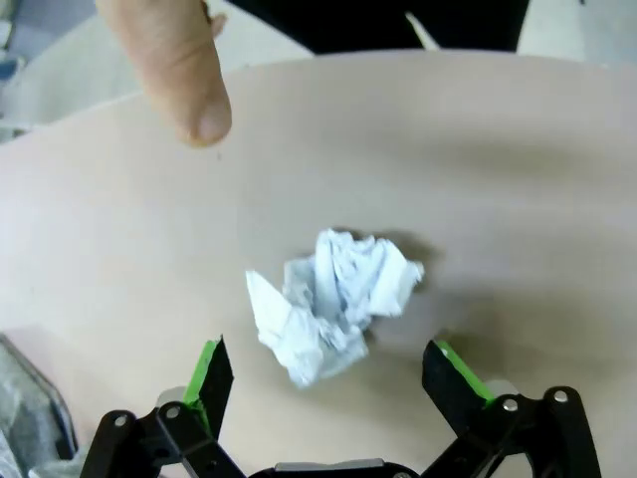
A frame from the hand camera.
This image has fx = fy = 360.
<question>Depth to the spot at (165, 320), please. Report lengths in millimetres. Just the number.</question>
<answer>205</answer>
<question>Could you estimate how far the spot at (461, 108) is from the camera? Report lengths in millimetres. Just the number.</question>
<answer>127</answer>
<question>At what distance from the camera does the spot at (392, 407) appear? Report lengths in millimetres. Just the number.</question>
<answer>147</answer>
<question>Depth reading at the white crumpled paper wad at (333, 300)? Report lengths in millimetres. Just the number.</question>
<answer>134</answer>
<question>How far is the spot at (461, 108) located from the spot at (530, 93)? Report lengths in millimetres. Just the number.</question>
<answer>29</answer>
